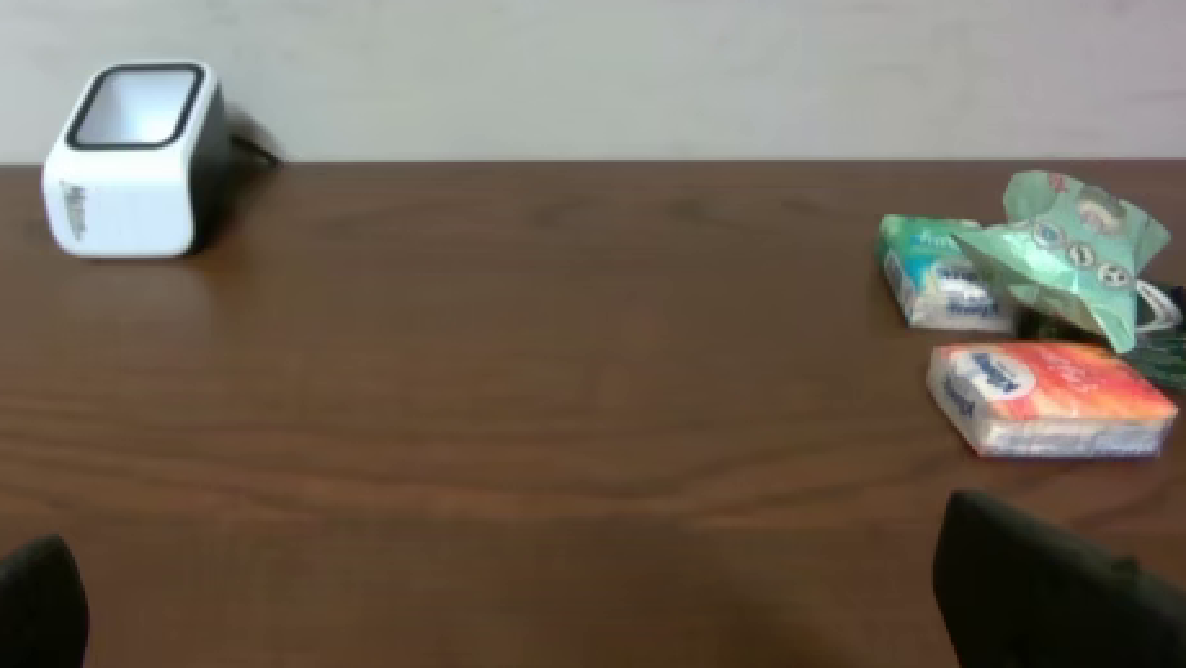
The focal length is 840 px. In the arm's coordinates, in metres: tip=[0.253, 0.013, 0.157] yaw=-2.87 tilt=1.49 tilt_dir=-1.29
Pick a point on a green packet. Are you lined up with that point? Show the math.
Green packet: at (1079, 238)
Where the gripper would land if it went straight down: below the image
Offset right in the image ≈ 0.261 m
Offset up in the image ≈ 0.269 m
Image right, in the arm's axes = (cos(yaw), sin(yaw)) = (cos(-2.87), sin(-2.87)) = (-0.963, -0.268)
Image up, in the arm's axes = (-sin(yaw), cos(yaw)) = (0.268, -0.963)
Move = offset right × image right + offset up × image up = 0.261 × (-0.963, -0.268) + 0.269 × (0.268, -0.963) = (-0.179, -0.329) m
Goal = tip + move = (0.253, 0.013) + (-0.179, -0.329) = (0.074, -0.316) m
Distance to move = √((-0.179)² + (-0.329)²) = 0.375 m
Lined up (within 0.02 m)? 0.375 ≥ 0.02, so no
